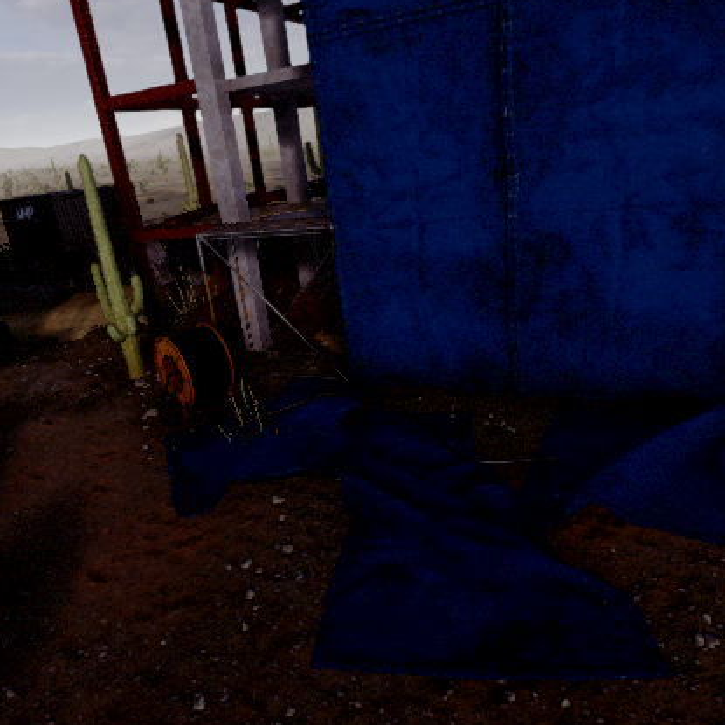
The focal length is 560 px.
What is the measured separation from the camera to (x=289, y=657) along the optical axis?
719 cm

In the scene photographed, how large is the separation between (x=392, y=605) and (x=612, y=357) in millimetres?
6942

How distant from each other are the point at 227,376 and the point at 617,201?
8.95 meters

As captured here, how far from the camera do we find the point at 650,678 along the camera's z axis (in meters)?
6.54

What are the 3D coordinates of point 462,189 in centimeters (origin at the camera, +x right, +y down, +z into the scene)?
(202, -359, 1131)

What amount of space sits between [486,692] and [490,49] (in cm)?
1012

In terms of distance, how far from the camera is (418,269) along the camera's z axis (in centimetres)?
1236

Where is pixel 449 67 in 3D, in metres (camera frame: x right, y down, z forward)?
(1.68, -5.74, 10.42)

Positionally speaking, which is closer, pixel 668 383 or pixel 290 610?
pixel 290 610

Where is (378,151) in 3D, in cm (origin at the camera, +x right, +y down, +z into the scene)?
(32, -454, 1157)

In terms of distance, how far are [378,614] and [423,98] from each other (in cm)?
918

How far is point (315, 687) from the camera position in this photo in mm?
6803

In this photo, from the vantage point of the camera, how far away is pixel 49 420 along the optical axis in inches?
557

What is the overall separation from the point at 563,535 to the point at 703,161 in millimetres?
6772

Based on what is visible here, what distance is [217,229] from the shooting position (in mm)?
14368

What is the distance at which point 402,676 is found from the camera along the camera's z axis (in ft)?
22.4

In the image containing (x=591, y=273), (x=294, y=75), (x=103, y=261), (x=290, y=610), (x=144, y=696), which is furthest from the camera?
(x=103, y=261)

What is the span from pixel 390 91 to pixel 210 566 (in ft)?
30.8

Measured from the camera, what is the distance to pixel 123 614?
8.09m

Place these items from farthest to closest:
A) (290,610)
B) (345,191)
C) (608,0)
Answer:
(345,191) > (608,0) > (290,610)

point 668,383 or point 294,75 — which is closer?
point 668,383

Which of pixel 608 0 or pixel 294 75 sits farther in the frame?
pixel 294 75

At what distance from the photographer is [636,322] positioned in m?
11.2
